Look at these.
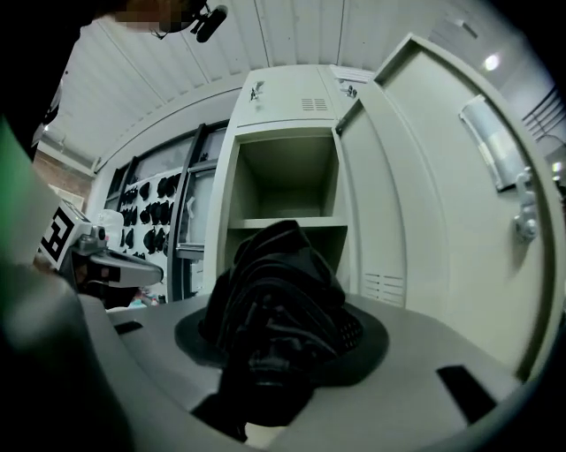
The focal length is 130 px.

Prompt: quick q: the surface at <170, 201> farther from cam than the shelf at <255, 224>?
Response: yes

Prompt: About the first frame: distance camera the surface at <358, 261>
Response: 21.5 centimeters

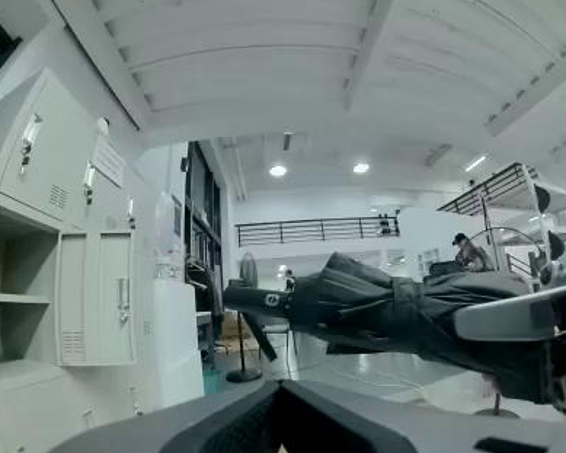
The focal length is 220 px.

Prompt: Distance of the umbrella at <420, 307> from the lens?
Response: 15.2 centimeters

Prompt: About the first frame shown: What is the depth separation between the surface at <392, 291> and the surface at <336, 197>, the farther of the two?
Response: 21.1 centimeters

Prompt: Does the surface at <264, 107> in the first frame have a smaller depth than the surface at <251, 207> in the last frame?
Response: yes

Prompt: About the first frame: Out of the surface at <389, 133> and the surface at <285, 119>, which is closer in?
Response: the surface at <389, 133>

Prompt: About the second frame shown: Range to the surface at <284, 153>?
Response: 577.3 centimeters

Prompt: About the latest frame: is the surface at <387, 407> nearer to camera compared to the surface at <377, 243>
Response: yes

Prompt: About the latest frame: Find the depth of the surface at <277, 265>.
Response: 663.3 centimeters

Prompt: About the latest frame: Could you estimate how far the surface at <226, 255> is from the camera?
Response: 599.0 centimeters

